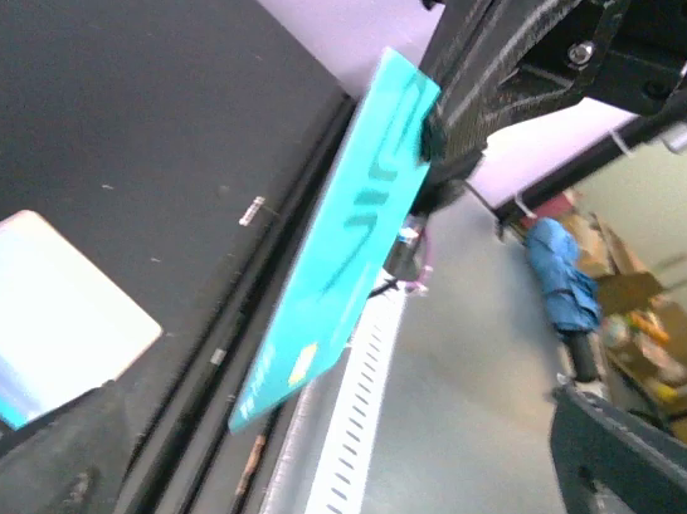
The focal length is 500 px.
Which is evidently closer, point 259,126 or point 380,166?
point 380,166

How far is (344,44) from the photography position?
704 mm

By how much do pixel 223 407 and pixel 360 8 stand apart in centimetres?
57.7

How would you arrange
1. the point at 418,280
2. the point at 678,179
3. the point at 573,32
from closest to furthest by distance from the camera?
the point at 573,32 < the point at 418,280 < the point at 678,179

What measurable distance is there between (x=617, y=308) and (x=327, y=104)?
290.3 centimetres

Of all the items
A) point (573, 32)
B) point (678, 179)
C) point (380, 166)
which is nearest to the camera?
point (380, 166)

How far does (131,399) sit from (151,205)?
139 millimetres

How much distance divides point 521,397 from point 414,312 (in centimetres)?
18.1

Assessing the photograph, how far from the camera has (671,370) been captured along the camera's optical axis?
11.096 ft

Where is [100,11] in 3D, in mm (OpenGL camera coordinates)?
(-208, 209, -409)

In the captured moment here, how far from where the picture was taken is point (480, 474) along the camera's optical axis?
44.9 centimetres

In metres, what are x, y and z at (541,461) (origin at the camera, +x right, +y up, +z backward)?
(0.211, -0.219, -0.530)

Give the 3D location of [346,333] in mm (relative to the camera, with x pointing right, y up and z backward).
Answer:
(1, -21, -136)

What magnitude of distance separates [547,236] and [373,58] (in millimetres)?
387

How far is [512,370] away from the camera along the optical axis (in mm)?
585

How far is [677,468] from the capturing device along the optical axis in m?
0.064

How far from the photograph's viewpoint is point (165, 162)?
37.6 centimetres

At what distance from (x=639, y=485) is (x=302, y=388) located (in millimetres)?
299

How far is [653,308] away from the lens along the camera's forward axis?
3.342 meters

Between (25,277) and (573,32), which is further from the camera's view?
(25,277)

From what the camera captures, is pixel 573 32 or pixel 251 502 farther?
pixel 251 502

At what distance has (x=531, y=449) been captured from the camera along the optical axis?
0.529 m

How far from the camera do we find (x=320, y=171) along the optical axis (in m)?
0.520
